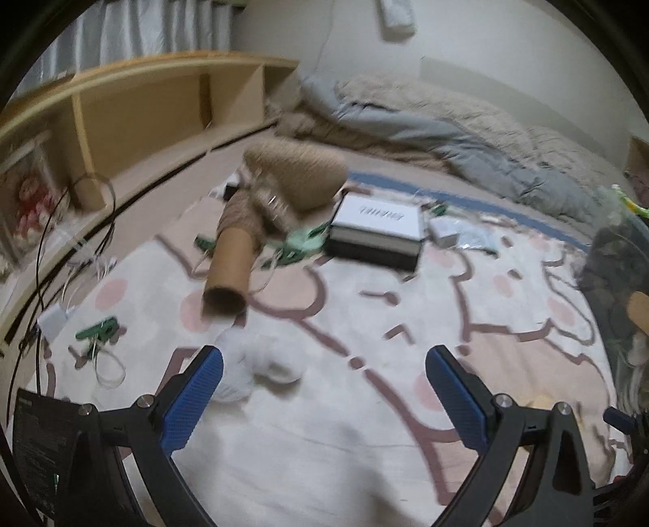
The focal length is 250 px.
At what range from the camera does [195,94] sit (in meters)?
0.670

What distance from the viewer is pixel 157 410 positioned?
60 mm

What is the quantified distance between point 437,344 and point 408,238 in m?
0.126

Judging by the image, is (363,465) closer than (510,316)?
Yes

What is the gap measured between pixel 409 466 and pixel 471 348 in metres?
0.129

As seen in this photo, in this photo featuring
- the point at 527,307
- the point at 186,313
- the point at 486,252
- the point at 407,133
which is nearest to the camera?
the point at 186,313

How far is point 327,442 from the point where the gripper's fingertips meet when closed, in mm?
82

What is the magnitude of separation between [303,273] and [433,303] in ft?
0.490

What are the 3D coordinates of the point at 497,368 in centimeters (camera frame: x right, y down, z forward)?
(16.9, 8.7, 18.4)

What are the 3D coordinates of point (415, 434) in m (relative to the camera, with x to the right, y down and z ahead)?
(0.070, 0.117, 0.150)

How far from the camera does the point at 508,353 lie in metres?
0.195

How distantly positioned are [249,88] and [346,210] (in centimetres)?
79.1

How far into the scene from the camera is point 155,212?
346 millimetres

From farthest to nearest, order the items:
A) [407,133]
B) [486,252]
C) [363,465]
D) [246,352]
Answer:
[407,133] > [486,252] > [246,352] > [363,465]

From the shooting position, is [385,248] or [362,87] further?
[362,87]

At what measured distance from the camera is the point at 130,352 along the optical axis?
0.166 meters

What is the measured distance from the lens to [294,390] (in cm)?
17.7

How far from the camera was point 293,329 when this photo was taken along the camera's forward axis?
22.1 centimetres

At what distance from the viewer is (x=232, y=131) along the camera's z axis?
706mm

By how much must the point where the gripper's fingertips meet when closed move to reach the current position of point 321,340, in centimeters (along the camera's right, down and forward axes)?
(0.0, 2.0, 8.5)

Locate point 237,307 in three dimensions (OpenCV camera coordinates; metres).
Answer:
(-0.081, 0.028, 0.226)

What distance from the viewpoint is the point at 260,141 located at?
0.285 meters

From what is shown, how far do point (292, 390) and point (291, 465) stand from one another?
6.0cm

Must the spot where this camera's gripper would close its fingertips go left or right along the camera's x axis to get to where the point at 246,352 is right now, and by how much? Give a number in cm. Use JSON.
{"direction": "left", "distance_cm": 5.6}

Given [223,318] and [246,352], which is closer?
[246,352]

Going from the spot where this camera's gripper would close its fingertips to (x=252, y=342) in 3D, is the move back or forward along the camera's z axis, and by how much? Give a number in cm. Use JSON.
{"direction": "forward", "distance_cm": 4.8}

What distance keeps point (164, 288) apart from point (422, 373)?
0.872ft
